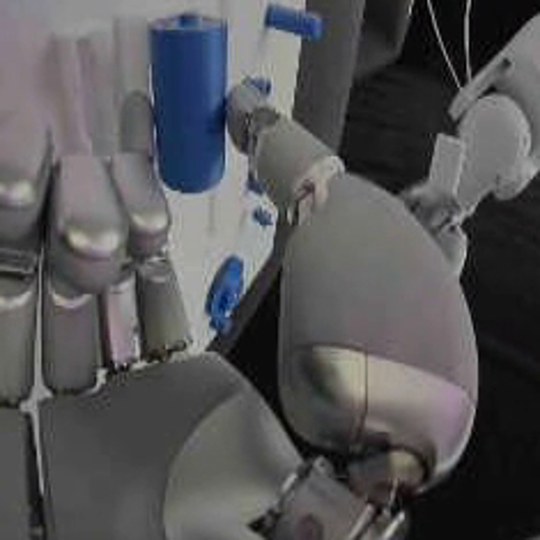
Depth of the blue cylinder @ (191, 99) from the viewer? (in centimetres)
11.7 cm
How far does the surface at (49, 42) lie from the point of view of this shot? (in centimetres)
8.2 cm
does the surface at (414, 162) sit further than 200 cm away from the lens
No
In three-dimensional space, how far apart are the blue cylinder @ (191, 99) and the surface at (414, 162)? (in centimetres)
178.4 cm
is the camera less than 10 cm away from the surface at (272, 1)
No
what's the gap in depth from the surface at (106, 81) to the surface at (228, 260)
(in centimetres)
22.1 cm
